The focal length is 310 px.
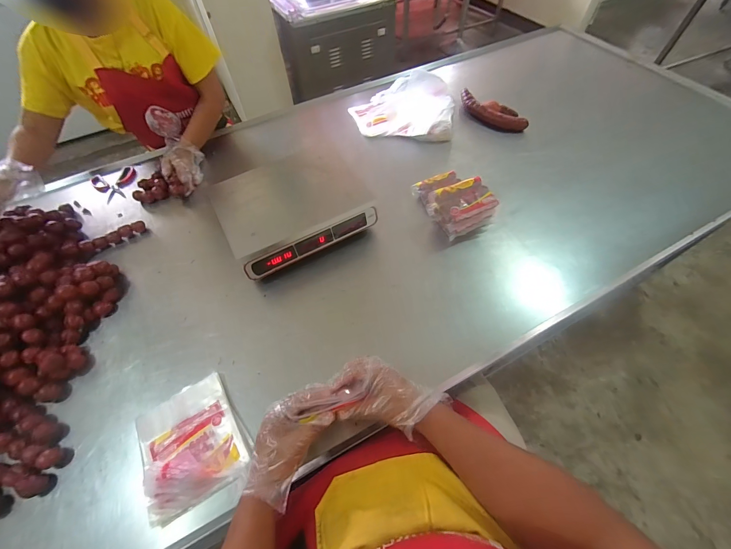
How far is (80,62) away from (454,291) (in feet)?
3.627

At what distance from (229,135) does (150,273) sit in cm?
58.3

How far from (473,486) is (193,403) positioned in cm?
51.4

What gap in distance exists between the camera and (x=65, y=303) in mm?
658

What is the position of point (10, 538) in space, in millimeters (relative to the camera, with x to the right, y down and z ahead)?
(-571, 425, 495)

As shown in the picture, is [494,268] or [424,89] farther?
[424,89]

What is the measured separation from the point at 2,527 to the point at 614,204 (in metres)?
1.376

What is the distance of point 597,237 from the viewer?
0.770 metres

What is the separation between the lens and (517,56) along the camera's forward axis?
125.3cm

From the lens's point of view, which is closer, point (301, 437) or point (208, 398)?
point (301, 437)

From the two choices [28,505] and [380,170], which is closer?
[28,505]

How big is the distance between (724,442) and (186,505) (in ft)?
6.470

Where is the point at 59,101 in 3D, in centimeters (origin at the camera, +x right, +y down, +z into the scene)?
(-81.8, -46.2, 82.1)

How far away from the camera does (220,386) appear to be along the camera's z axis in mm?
608

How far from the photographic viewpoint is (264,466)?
44.9 centimetres

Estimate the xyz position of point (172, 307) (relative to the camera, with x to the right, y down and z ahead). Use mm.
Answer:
(-444, 76, 707)

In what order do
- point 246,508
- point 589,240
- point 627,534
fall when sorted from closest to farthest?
point 627,534 → point 246,508 → point 589,240

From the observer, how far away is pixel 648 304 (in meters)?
1.524

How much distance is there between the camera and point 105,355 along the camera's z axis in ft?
2.160

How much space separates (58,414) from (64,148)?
213.4cm

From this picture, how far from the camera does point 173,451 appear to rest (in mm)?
545

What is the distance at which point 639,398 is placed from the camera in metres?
1.368

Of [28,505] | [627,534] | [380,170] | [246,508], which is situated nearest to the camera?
[627,534]
